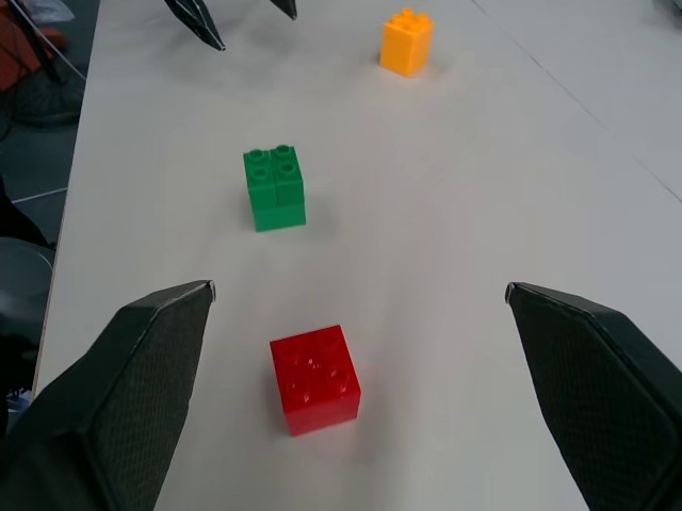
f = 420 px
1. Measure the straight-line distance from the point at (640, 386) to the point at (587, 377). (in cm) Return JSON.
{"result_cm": 1.1}
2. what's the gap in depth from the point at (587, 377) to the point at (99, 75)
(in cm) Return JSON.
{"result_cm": 28.3}
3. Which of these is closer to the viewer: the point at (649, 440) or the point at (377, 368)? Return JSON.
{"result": "point at (649, 440)"}
